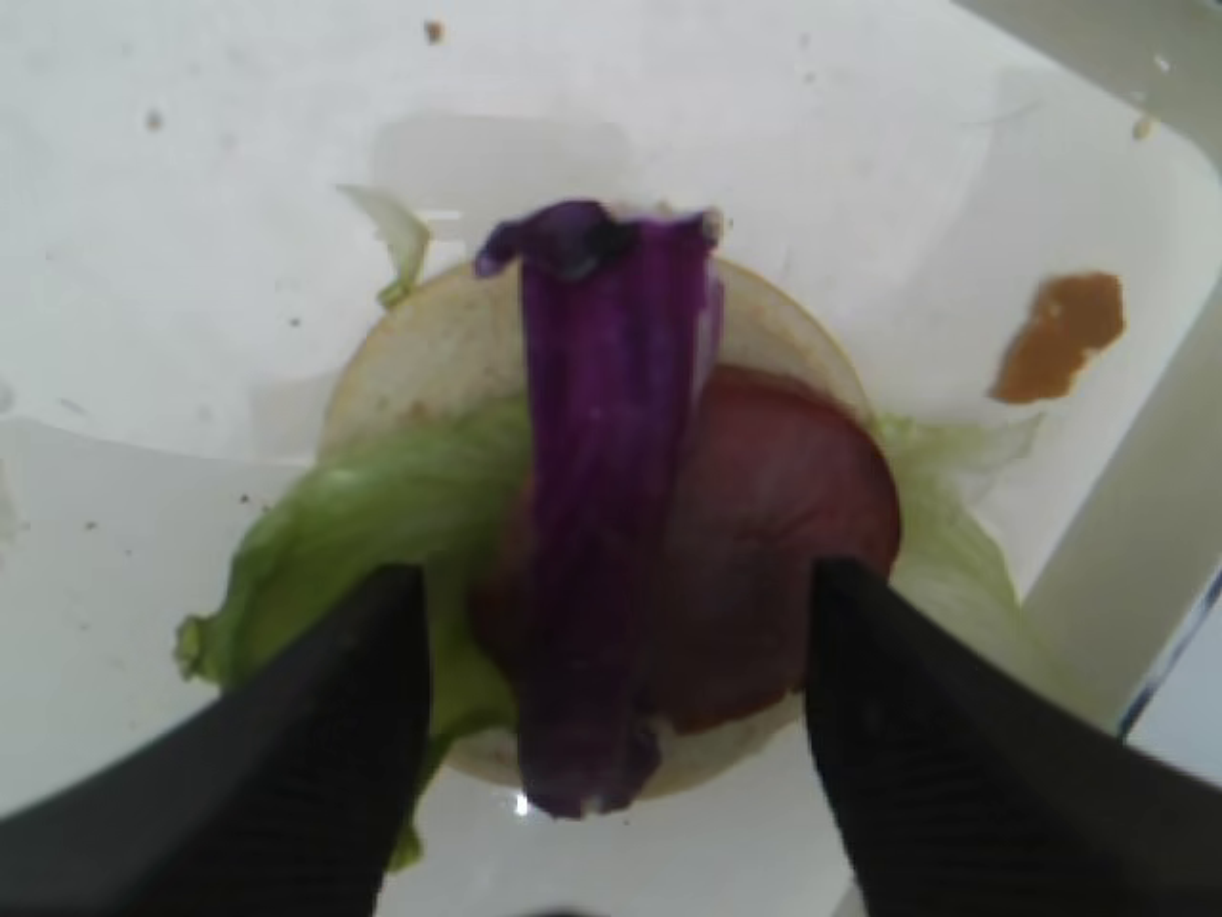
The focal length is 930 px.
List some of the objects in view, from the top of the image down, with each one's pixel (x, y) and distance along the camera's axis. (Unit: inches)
1. green lettuce leaf: [405, 235], 5.6 in
2. brown crumb: [1075, 318], 6.1 in
3. purple cabbage strip: [623, 319], 4.1 in
4. round bread slice: [455, 344], 5.3 in
5. red tomato slice: [778, 478], 4.9 in
6. green lettuce leaf: [438, 497], 4.9 in
7. green lettuce leaf: [948, 566], 5.6 in

